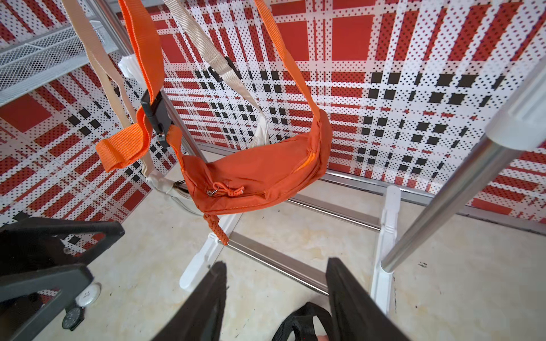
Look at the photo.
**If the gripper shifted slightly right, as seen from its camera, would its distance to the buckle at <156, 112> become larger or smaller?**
larger

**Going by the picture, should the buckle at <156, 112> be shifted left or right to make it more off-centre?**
left

